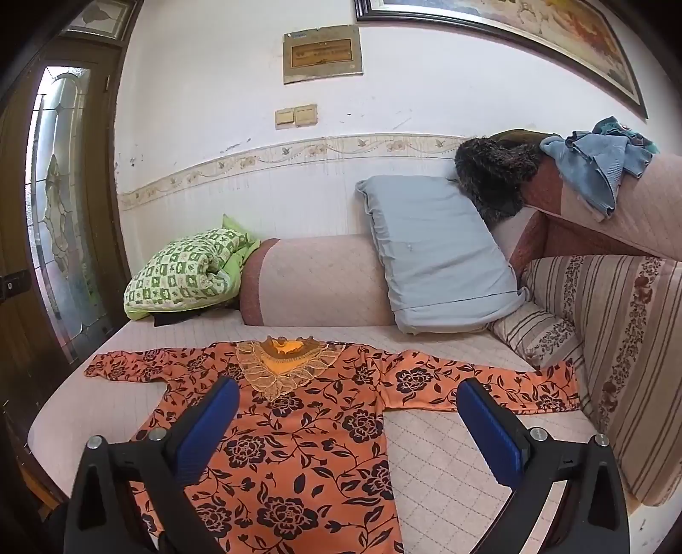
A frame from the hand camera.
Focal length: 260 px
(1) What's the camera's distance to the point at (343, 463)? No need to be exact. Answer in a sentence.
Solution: The distance between the lens and the point at (343, 463) is 13 in.
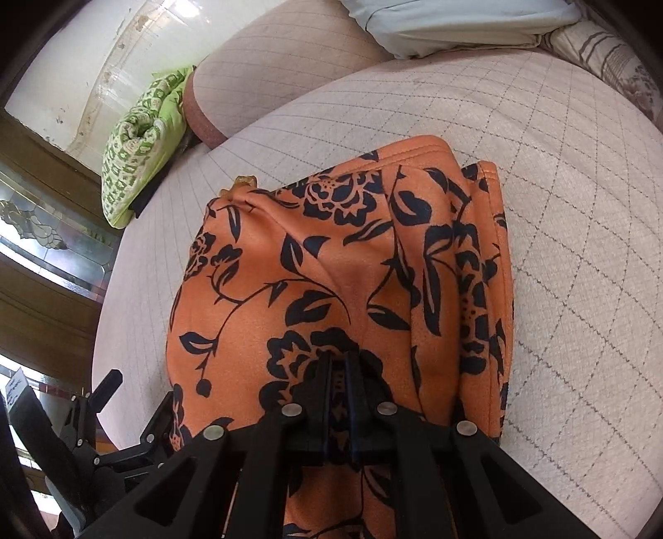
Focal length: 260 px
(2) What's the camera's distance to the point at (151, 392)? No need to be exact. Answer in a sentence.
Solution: The distance between the lens and the point at (151, 392) is 10 in.
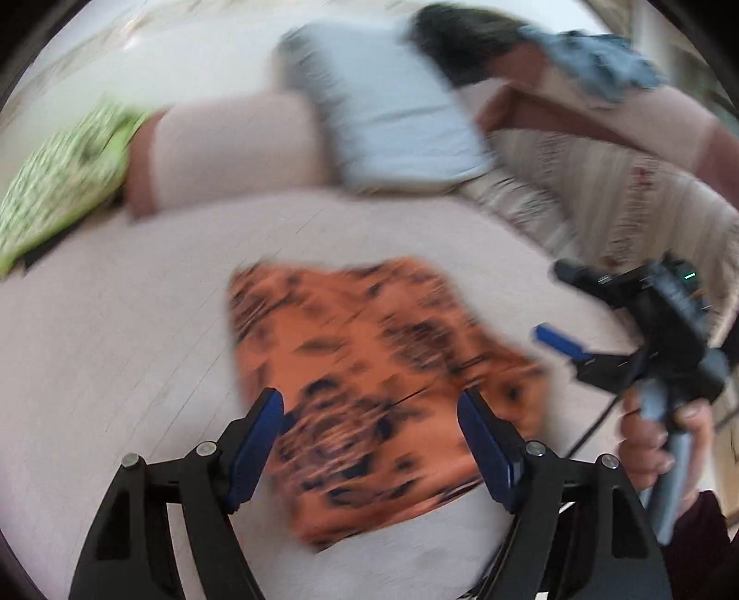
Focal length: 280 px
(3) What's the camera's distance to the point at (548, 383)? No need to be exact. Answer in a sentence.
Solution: The distance between the lens and the point at (548, 383) is 12 in.
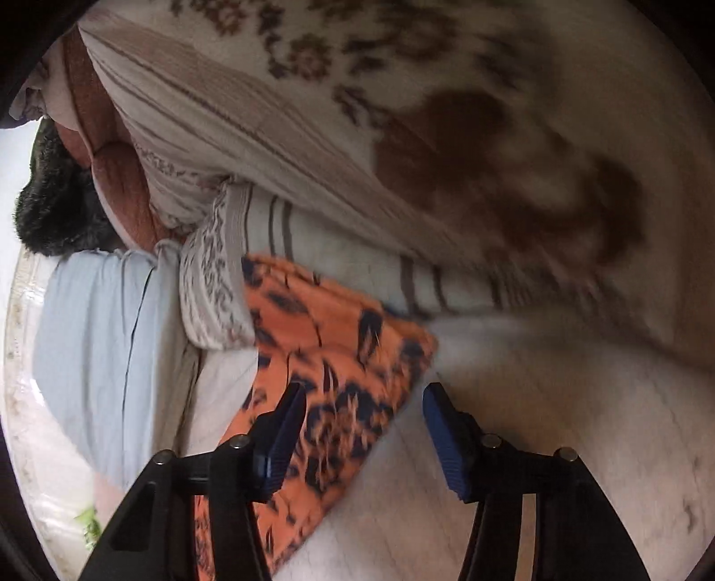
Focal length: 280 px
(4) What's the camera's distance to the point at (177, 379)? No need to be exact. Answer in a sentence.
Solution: The distance between the lens and the point at (177, 379) is 12 in.
